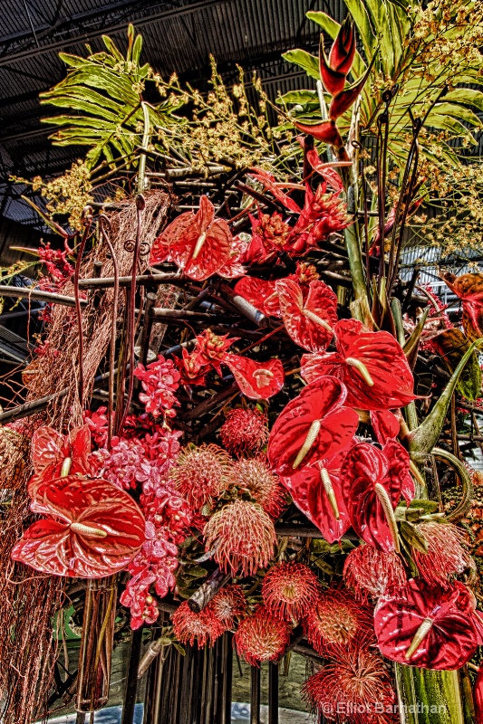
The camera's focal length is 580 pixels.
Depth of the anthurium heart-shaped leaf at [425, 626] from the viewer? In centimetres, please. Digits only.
75.3

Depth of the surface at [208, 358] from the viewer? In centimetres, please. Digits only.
100.2

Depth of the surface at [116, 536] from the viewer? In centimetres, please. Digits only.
75.7

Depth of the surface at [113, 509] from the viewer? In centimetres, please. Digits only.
74.8

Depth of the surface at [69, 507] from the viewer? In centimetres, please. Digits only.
75.1

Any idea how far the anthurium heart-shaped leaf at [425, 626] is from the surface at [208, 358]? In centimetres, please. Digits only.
52.3

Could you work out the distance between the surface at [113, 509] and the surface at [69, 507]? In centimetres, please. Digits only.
5.9

